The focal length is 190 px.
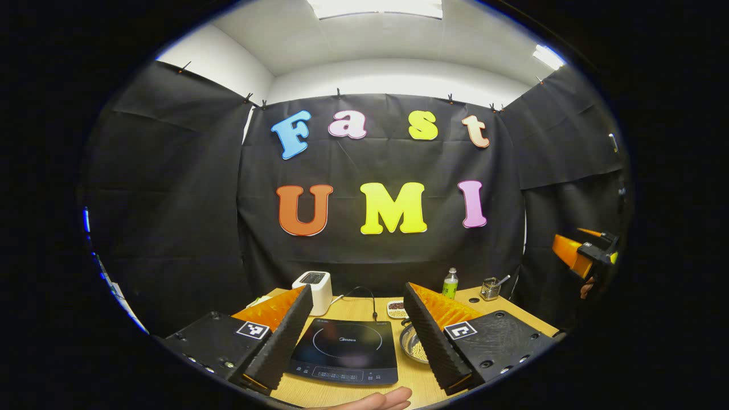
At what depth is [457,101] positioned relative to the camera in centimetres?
99.8

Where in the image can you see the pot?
[414,345]

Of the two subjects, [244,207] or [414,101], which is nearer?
[244,207]

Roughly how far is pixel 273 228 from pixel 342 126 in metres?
0.78

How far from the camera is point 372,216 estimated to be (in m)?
0.93

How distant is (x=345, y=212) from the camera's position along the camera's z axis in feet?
3.04

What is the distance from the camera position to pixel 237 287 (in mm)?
733

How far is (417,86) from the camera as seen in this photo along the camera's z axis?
1199 mm

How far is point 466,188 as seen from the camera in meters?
0.90

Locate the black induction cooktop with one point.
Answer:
[341,351]

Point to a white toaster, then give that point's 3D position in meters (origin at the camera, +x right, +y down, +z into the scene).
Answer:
[316, 287], at (-0.171, 0.328, 0.590)

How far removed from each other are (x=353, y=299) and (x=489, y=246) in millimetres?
791

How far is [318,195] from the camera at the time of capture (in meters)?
0.93

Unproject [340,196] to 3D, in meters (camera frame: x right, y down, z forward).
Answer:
(-0.119, -0.070, 0.935)

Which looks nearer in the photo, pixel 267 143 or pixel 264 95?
pixel 267 143

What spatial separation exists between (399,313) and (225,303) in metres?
0.88

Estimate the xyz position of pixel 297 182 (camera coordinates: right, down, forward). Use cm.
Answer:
(-35.7, -15.7, 93.4)

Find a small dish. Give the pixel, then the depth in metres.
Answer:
[397, 310], 0.614 metres

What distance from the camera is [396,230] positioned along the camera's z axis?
91.3cm

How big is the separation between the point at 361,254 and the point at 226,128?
118.7cm
